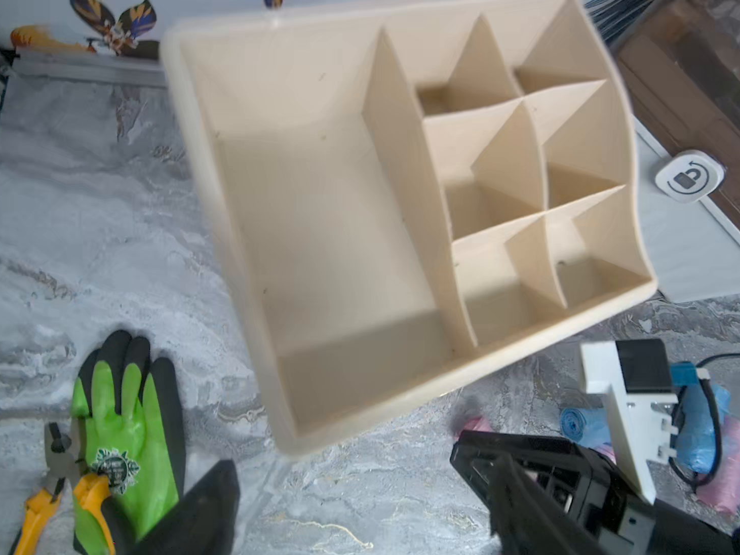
What's the sideways correction so the jaws line up with the green work glove? Use cm. Round it. Spell it out.
left: twenty-three centimetres
Is the divider at <393, 117> rightward of where the gripper currently is? Write 1 for yes and 0 for no.
1
In the wrist cam, what up/down offset separates the end effector's pointing axis from the beige organizer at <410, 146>? Use cm. Round it. Spell it out.
up: seven centimetres
